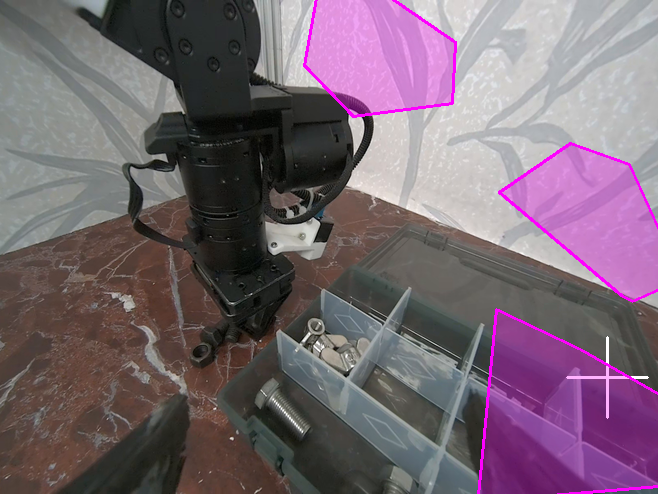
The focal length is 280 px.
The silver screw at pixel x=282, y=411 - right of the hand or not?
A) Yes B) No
B
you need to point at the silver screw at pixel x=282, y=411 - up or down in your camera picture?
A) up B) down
B
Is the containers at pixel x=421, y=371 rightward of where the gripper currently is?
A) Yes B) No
A
